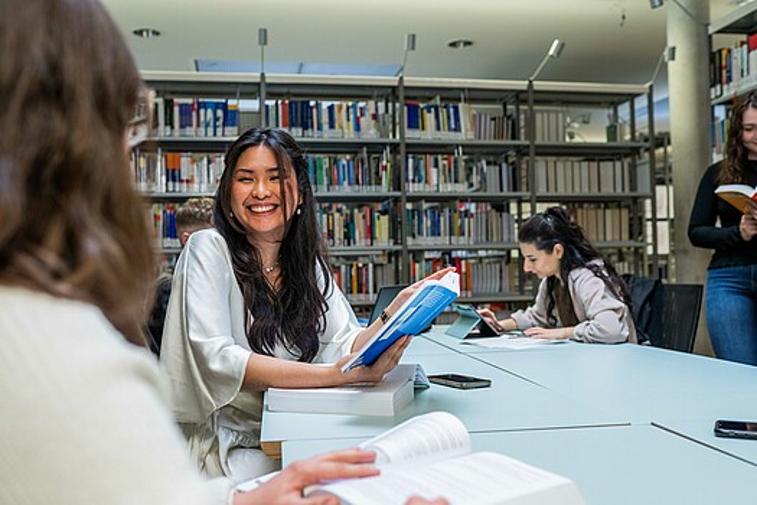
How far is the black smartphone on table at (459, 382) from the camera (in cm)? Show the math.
Edge pixels: (427, 376), (490, 386)
Real span: about 14.4 cm
Span in the image = sqrt((490 - 427)^2 + (386 - 376)^2) = 64 px
Focal length: about 710 px
Distance from the camera = focal length * real span / span in the image = 710 * 14.4 / 64 = 159.8 cm
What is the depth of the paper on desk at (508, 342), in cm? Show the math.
Edge pixels: (461, 342), (568, 342)
Real span: about 37.7 cm
Span in the image = 568 - 461 = 107 px
Distance from the camera = focal length * real span / span in the image = 710 * 37.7 / 107 = 250.2 cm
